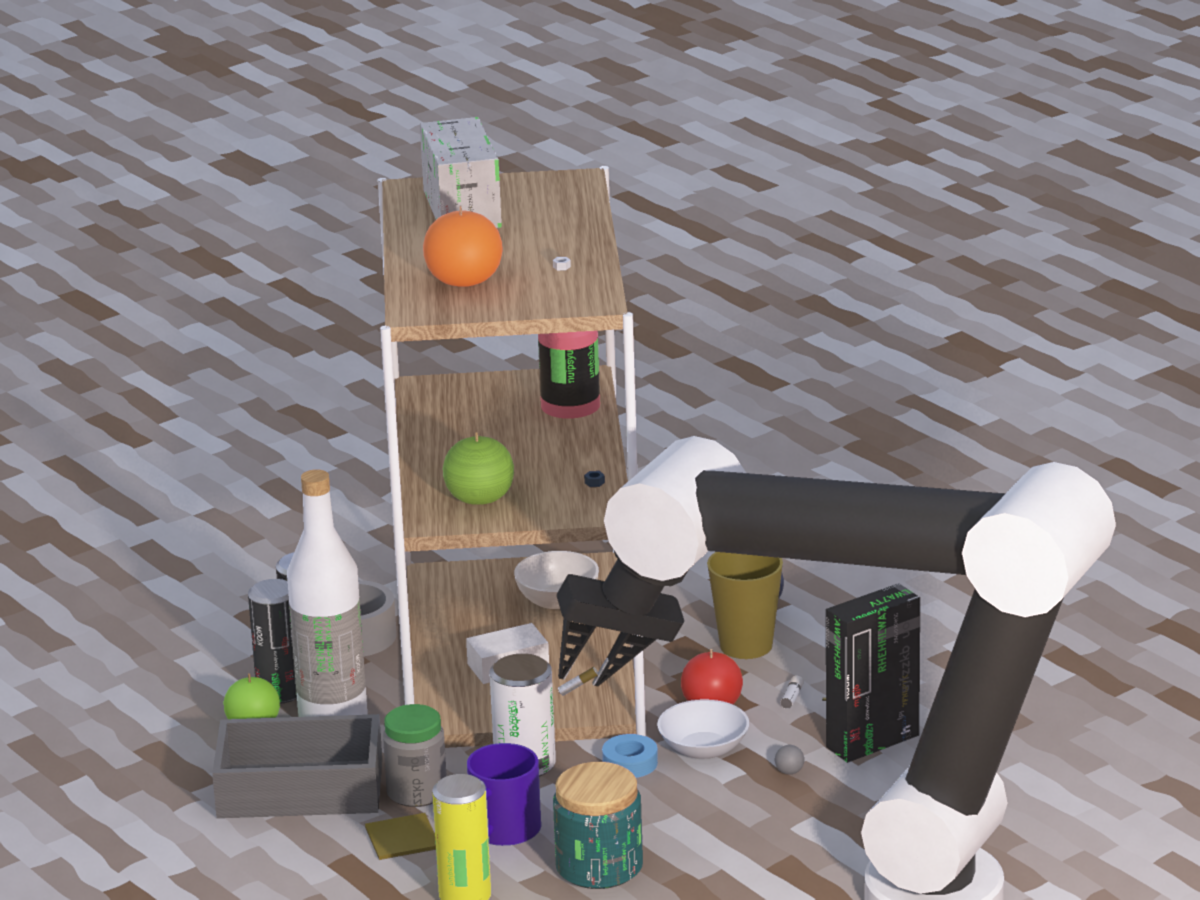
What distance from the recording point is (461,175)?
12.996ft

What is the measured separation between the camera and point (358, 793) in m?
3.889

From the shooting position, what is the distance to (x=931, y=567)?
138.47 inches

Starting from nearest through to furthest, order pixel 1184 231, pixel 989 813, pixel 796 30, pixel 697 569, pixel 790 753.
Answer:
1. pixel 989 813
2. pixel 790 753
3. pixel 697 569
4. pixel 1184 231
5. pixel 796 30

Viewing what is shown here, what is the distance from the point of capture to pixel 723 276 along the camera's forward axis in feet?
16.691

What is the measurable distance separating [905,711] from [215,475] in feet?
3.455

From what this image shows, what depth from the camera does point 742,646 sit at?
13.619 feet

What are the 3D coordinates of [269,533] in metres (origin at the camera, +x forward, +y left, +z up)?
(4.464, 0.399, -0.101)

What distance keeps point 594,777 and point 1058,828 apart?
1.610ft

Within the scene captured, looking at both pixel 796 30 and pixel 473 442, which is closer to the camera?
pixel 473 442

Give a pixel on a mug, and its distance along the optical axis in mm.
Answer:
(509, 791), 3807 mm

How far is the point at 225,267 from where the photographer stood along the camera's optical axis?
5168 mm

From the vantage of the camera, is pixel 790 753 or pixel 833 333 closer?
pixel 790 753

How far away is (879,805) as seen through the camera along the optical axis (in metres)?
3.629

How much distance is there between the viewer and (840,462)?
15.031ft

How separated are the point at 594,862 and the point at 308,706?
45.2cm

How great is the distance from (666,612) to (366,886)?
16.35 inches

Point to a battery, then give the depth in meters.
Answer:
[578, 681], 3.828 meters

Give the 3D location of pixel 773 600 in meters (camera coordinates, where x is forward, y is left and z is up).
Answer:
(4.134, -0.194, -0.168)
